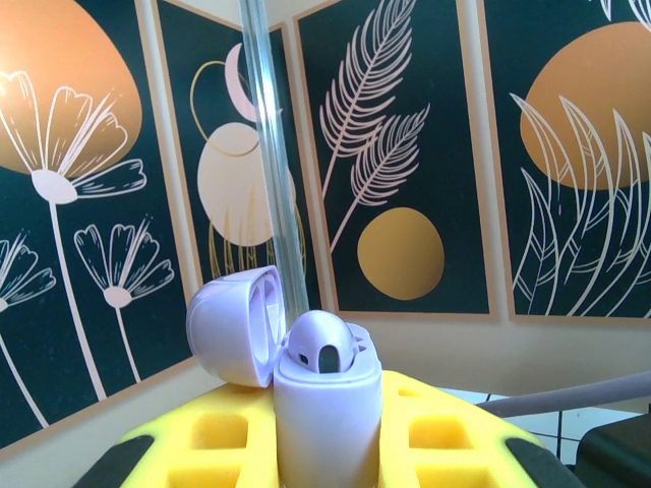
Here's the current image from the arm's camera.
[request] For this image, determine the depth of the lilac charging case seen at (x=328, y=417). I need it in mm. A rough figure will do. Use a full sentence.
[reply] The scene depth at the lilac charging case seen at (x=328, y=417) is 65 mm.
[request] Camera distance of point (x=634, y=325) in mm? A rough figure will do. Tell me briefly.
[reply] The distance between the lens and point (x=634, y=325) is 593 mm.
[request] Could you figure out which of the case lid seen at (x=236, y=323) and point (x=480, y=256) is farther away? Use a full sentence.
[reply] Of the case lid seen at (x=236, y=323) and point (x=480, y=256), the more distant from the viewpoint is point (x=480, y=256).
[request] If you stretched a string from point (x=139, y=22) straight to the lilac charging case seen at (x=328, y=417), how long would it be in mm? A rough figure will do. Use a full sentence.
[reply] The distance from point (x=139, y=22) to the lilac charging case seen at (x=328, y=417) is 758 mm.
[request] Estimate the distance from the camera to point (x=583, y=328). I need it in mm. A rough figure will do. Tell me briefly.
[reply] Point (x=583, y=328) lies at roughly 629 mm from the camera.
